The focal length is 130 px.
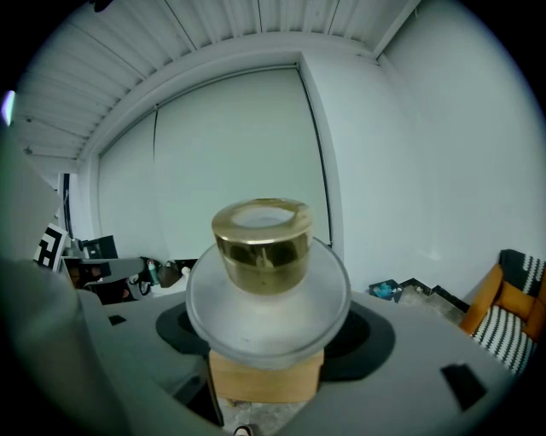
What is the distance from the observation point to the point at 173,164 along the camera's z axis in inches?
42.45

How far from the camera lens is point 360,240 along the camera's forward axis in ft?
2.919

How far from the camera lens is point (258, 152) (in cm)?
104.8

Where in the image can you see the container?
[266,294]

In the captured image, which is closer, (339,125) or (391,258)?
(339,125)

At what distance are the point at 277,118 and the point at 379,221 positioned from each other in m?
1.245

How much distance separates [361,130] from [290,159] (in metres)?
0.641

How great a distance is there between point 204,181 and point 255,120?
2.436 ft

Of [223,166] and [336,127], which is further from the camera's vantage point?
[223,166]

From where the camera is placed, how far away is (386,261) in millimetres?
892

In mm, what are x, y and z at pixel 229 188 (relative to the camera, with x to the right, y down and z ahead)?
(-389, -281, 1097)

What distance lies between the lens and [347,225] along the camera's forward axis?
2.901ft

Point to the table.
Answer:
(264, 381)

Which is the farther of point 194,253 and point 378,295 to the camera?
point 194,253

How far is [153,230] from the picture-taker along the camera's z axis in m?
1.174

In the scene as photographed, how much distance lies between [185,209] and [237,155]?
2.404 ft

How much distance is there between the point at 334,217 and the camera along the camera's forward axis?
100.9cm

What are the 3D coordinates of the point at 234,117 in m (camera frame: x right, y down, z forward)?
(-0.376, -0.984, 1.009)

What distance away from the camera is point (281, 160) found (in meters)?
1.051
